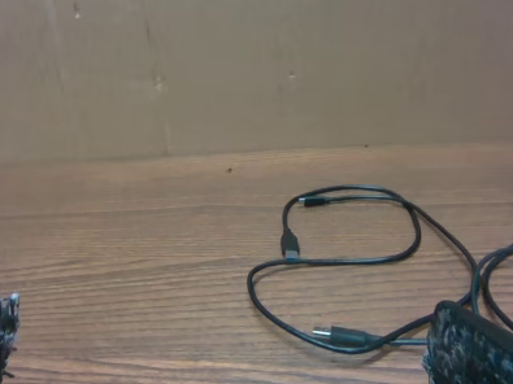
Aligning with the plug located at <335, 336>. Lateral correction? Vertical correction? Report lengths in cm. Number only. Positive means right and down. (7.9, 17.0)
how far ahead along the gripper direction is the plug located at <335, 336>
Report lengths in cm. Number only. 15.7
